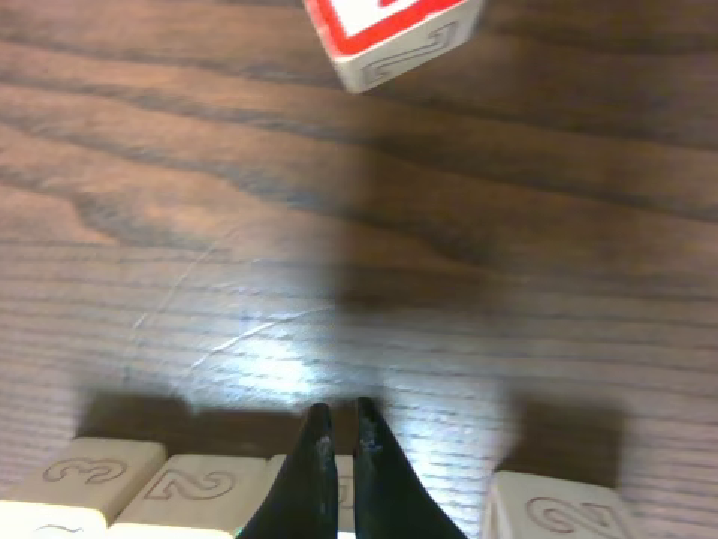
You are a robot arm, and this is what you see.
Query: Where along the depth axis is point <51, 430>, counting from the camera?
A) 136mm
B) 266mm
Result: A)
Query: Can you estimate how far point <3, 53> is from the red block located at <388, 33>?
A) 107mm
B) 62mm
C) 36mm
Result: A)
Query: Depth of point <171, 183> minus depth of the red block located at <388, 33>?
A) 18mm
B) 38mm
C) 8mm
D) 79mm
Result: B)
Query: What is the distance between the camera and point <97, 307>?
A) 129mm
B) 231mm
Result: A)
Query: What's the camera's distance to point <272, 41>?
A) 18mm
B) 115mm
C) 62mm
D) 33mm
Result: B)
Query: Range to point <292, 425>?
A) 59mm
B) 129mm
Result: B)
